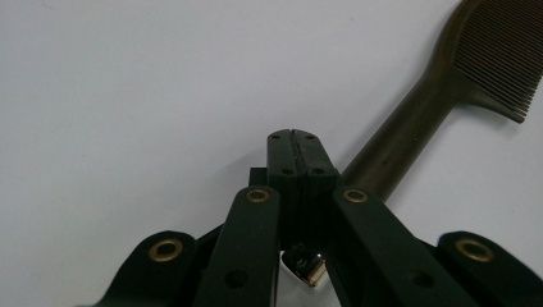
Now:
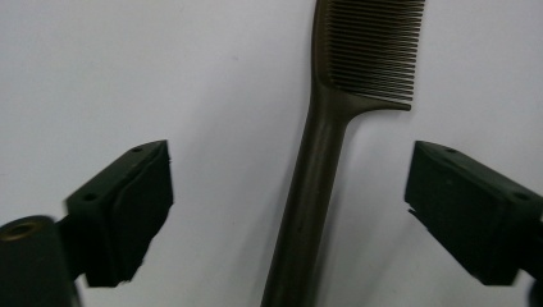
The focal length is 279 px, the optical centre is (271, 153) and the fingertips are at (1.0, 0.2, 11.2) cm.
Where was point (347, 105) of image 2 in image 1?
[463, 88]
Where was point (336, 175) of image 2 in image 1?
[425, 147]
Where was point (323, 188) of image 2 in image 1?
[414, 150]
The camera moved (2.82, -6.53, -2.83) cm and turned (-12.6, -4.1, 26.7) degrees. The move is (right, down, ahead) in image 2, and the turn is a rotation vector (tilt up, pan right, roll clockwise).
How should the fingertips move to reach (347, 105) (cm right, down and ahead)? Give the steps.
In image 1: (463, 88)
Lens distortion: small
Without the rotation = (463, 88) rotated by (12.6, 4.1, -26.7) degrees = (444, -88)
Parallax in y = -88 - 105 = -193 px
Pixels from centre = -88 - 153 = -241 px
Depth = (focal length * move down - pixels from centre * move ahead) / parallax = (279 * (-6.53) - (-241) * (-2.83)) / (-193) = (-1821.87 - 682.03) / (-193) = -2503.9 / (-193) = 13.0 cm
Right of the camera = (x - centre x) * depth / focal length = (347 - 271) * 13.0 / 279 = 3.5 cm
Down from the camera = (y - centre y) * depth / focal length = (105 - 153) * 13.0 / 279 = -2.2 cm
Offset = (right, down, depth) - fingertips = (3.5, -2.2, 13.0) - (1.0, 0.2, 11.2) = (2.5, -2.4, 1.8) cm
Between the fingers? no
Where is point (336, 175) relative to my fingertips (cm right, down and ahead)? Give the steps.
In image 1: (425, 147)
Lens distortion: small
Without the rotation = (425, 147) rotated by (12.6, 4.1, -26.7) degrees = (425, 3)
Parallax in y = 3 - 175 = -172 px
Pixels from centre = 3 - 153 = -150 px
Depth = (focal length * move down - pixels from centre * move ahead) / parallax = (279 * (-6.53) - (-150) * (-2.83)) / (-172) = (-1821.87 - 424.5) / (-172) = -2246.37 / (-172) = 13.1 cm
Right of the camera = (x - centre x) * depth / focal length = (336 - 271) * 13.1 / 279 = 3.1 cm
Down from the camera = (y - centre y) * depth / focal length = (175 - 153) * 13.1 / 279 = 1.0 cm
Offset = (right, down, depth) - fingertips = (3.1, 1.0, 13.1) - (1.0, 0.2, 11.2) = (2.1, 0.8, 1.9) cm
Between the fingers? no
